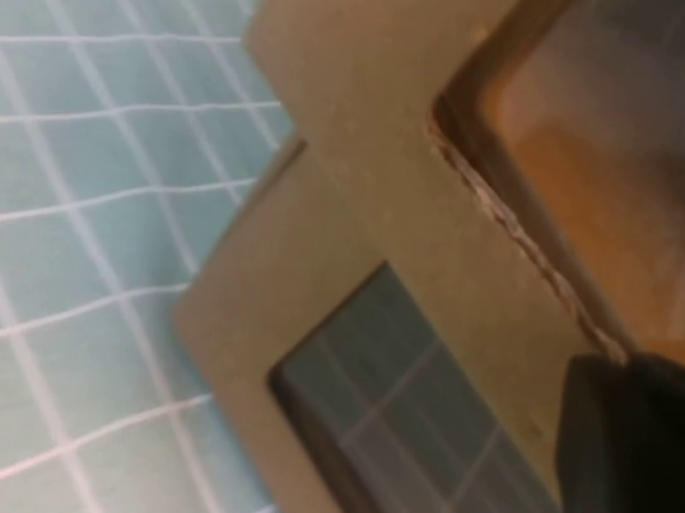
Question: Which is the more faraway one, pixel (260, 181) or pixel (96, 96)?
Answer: pixel (96, 96)

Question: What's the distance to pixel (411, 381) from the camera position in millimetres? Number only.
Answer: 234

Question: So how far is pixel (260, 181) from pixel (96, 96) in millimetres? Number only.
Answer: 145

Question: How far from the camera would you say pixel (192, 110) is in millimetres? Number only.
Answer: 390

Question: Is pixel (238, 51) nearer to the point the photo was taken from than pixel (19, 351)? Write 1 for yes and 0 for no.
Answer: 0

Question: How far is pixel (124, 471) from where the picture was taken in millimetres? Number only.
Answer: 265

